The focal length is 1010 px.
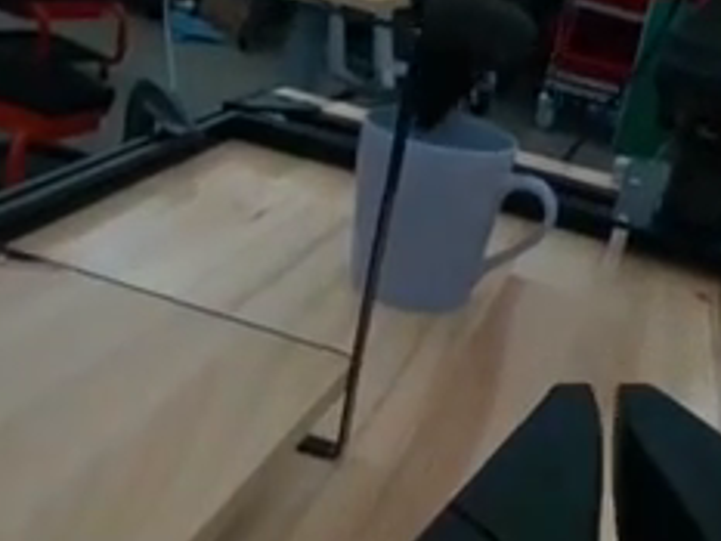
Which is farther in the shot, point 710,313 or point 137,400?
point 710,313

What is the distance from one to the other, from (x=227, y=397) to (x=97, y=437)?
0.050m

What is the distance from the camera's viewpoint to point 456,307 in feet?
1.902

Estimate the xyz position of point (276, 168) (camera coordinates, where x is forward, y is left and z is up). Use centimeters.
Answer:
(75.9, 5.8, 7.5)

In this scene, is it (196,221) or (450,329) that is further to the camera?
(196,221)

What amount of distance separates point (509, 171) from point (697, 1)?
0.242 m

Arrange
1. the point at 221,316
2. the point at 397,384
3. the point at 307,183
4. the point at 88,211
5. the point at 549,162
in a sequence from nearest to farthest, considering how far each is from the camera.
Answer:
the point at 221,316, the point at 397,384, the point at 88,211, the point at 307,183, the point at 549,162

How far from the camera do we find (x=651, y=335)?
591 mm

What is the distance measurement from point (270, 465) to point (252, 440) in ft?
0.035

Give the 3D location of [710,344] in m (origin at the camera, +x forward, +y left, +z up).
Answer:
(0.595, -0.216, -0.046)

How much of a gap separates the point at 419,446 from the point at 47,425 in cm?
16.2

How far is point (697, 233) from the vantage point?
726 millimetres

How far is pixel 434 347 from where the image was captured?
1.743ft

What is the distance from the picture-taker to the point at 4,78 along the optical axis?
2.809 metres

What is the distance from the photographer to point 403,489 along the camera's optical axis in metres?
0.408

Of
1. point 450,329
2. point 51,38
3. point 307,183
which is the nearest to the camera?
point 450,329

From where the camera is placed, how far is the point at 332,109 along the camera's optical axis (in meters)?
0.896

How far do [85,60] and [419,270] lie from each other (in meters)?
3.267

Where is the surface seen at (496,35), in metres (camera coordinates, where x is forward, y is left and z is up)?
(0.485, -0.067, 0.115)

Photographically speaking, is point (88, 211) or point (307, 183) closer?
point (88, 211)

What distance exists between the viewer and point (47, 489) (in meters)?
0.308

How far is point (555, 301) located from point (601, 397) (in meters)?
0.118

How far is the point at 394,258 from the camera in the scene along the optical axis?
0.555 meters
